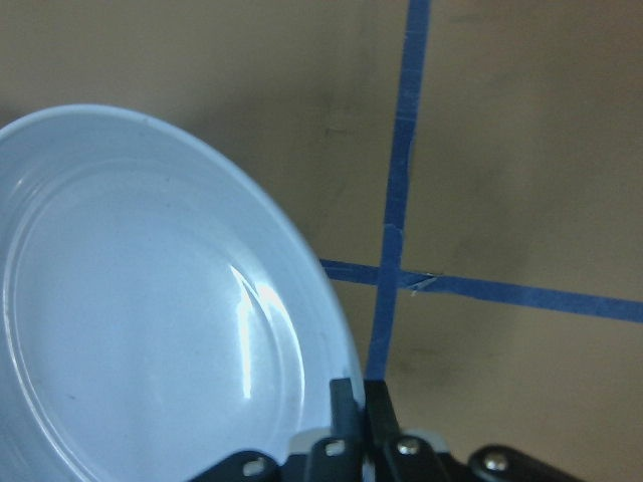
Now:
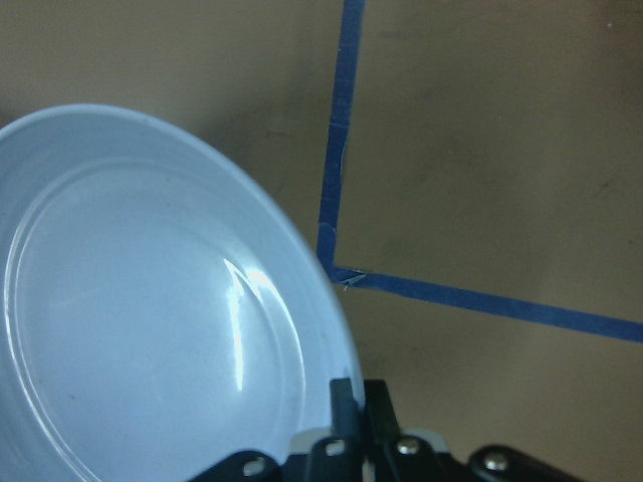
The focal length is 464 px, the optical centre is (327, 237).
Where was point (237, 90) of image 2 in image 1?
[293, 86]
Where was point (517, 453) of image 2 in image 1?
on the gripper
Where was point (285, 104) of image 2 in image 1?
[346, 99]
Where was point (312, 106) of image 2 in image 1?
[376, 100]
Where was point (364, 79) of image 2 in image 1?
[433, 68]
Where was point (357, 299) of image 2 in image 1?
[426, 304]
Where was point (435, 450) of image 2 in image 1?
on the gripper
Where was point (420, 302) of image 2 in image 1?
[496, 305]
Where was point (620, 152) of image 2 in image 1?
out of view
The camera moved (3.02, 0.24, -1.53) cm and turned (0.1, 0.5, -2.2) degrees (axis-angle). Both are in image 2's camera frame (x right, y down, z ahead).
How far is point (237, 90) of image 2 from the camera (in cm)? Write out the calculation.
Same point in image 1: (293, 86)
Lens distortion: small
Without the rotation = (293, 86) rotated by (-0.1, -0.5, 2.2) degrees = (295, 86)
Shift in x = 295 − 237 = 58 px
Pixels from centre = 295 − 327 = -32 px
Depth = (focal length × move right − pixels from centre × move ahead) / shift = (464 × 3.02 − (-32) × (-1.53)) / 58 = (1401.28 − 48.96) / 58 = 1352.32 / 58 = 23.3 cm
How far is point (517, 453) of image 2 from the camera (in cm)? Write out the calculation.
Same point in image 1: it moves with the camera, so can't triangulate
Estimated depth ≈ 10.8 cm
